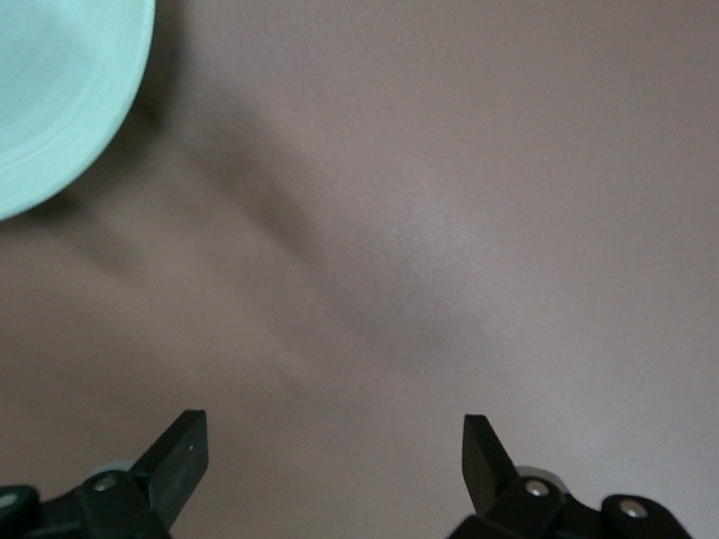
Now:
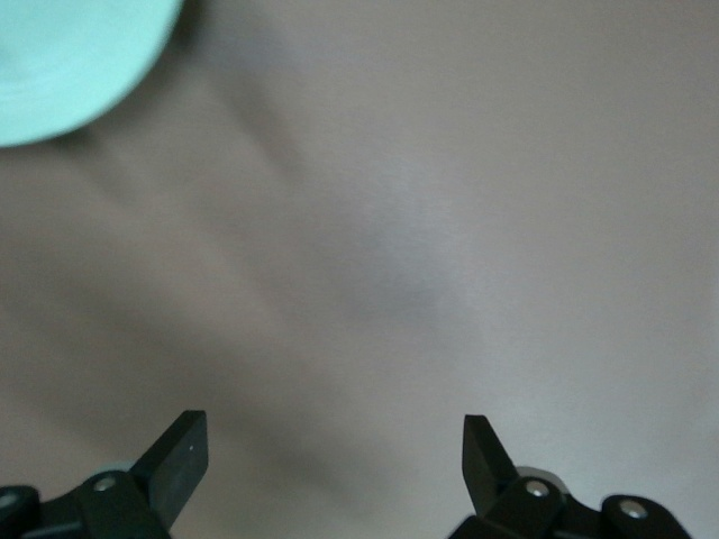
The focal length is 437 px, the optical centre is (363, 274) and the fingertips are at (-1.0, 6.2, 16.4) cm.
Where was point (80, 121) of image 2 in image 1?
[54, 189]
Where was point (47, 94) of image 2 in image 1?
[17, 170]
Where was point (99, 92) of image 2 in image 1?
[65, 162]
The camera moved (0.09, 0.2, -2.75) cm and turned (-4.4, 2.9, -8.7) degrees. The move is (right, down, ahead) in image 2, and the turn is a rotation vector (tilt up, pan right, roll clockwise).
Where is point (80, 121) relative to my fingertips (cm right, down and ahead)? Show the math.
Match in image 1: (54, 189)
Lens distortion: small
Corrected for the turn = (54, 189) rotated by (4.4, -2.9, 8.7) degrees = (32, 99)
Parallax in x = 32 - 80 = -48 px
Pixels from centre = 32 - 363 = -331 px
Depth = (focal length * move right - pixels from centre * move ahead) / parallax = (437 * 0.09 - (-331) * (-2.75)) / (-48) = (39.33 - 910.25) / (-48) = -870.92 / (-48) = 18.1 cm
Right of the camera ~ -11.9 cm
Down from the camera ~ -6.4 cm
From the fingertips = (right, down, depth) - fingertips = (-11.9, -6.4, 18.1) - (-1.0, 6.2, 16.4) = (-10.9, -12.6, 1.7) cm
Between the fingers? no
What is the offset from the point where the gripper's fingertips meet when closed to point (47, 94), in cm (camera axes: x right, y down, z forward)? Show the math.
Match in image 1: (17, 170)
Lens distortion: small
Corrected for the turn = (17, 170) rotated by (4.4, -2.9, 8.7) degrees = (-7, 71)
Parallax in x = -7 - 47 = -54 px
Pixels from centre = -7 - 363 = -370 px
Depth = (focal length * move right - pixels from centre * move ahead) / parallax = (437 * 0.09 - (-370) * (-2.75)) / (-54) = (39.33 - 1017.5) / (-54) = -978.17 / (-54) = 18.1 cm
Right of the camera ~ -13.2 cm
Down from the camera ~ -7.6 cm
From the fingertips = (right, down, depth) - fingertips = (-13.2, -7.6, 18.1) - (-1.0, 6.2, 16.4) = (-12.2, -13.8, 1.7) cm
Between the fingers? no
